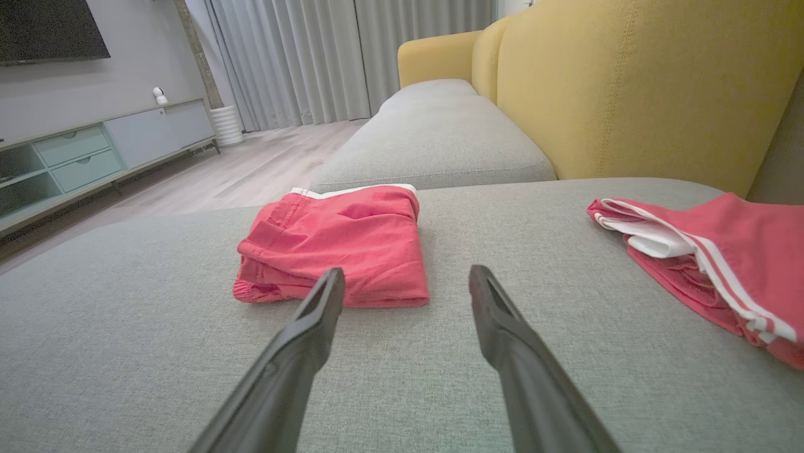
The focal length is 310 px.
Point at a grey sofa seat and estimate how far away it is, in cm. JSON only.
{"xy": [440, 140], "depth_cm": 76.0}
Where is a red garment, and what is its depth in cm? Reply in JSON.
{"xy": [347, 228], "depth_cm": 26.3}
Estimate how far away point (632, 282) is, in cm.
23.8
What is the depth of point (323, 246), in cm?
25.6
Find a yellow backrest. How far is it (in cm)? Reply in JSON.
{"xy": [646, 83], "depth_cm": 46.7}
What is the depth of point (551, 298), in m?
0.232
